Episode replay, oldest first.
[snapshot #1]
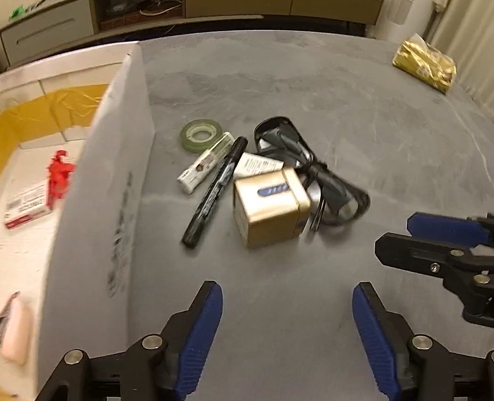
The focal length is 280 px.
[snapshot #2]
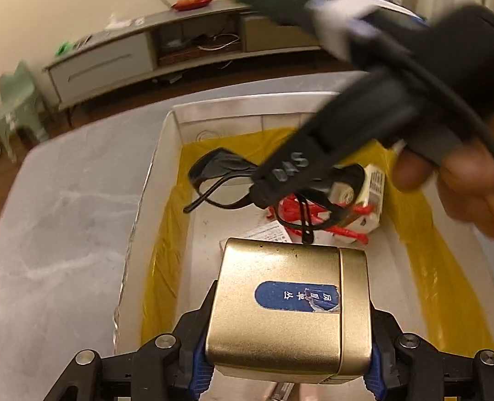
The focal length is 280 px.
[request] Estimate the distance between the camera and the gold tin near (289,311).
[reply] Depth: 82 millimeters.
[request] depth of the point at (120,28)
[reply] Maybe 1262 millimeters.
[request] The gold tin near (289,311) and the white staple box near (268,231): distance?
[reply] roughly 208 millimeters
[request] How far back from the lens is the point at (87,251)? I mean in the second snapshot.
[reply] Maybe 319 millimeters.
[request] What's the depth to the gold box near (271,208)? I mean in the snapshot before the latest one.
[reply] Estimated at 212 millimeters.
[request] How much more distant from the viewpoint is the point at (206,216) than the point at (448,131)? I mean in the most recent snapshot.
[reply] I'd say 253 millimeters.
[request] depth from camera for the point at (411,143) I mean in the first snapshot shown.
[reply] Roughly 341 millimeters.
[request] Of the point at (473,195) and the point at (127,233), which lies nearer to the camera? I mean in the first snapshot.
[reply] the point at (127,233)
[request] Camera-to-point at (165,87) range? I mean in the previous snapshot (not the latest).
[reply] Estimated at 378 millimeters.
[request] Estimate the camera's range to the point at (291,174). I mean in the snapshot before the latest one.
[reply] About 232 millimeters.
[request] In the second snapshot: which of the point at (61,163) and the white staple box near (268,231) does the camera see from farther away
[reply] That would be the point at (61,163).
